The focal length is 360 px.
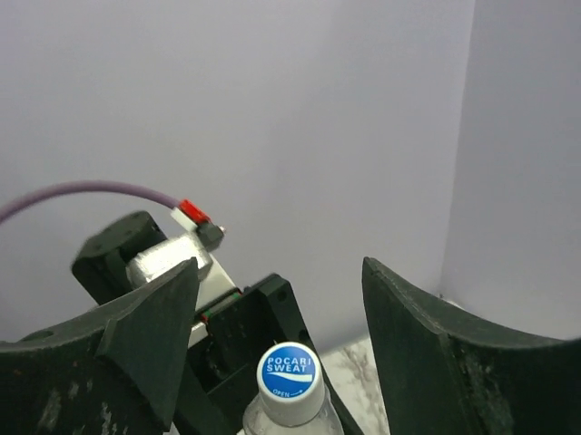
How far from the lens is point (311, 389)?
150 millimetres

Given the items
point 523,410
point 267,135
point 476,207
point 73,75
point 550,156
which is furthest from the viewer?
point 476,207

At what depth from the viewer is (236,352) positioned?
243 mm

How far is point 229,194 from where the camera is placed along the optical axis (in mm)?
636

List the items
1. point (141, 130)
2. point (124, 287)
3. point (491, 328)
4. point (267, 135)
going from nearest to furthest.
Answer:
point (491, 328) < point (124, 287) < point (141, 130) < point (267, 135)

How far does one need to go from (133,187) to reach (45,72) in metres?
0.184

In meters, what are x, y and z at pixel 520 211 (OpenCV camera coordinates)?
(0.488, -0.018, 0.756)

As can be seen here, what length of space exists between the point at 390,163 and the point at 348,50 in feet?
0.847

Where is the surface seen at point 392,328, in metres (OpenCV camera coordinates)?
(0.027, 0.030, 0.097)

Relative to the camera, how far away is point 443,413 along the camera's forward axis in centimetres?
6.8

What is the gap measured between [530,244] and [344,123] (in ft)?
1.575

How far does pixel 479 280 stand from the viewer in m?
0.909

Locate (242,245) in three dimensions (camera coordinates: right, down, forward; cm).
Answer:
(-9.8, 4.9, 69.1)

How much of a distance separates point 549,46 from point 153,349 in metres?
0.797

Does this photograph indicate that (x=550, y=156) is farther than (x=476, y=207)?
No

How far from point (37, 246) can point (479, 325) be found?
2.062 feet

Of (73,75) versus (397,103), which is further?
(397,103)

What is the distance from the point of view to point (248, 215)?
0.670 m

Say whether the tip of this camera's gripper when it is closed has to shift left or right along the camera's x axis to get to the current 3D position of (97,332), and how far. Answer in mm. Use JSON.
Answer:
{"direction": "left", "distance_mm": 36}

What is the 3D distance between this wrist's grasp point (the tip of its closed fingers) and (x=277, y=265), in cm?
60.4

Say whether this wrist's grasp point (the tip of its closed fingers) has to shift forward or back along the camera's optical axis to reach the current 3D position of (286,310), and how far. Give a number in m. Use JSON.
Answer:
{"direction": "forward", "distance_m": 0.097}

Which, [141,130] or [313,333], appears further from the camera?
[313,333]

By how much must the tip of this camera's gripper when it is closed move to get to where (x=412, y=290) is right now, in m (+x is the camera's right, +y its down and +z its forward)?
(0.040, 0.001, -0.046)

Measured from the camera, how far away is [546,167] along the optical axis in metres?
0.681

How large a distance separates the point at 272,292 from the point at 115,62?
0.435m

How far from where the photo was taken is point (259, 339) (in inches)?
9.92

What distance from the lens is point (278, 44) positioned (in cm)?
57.4
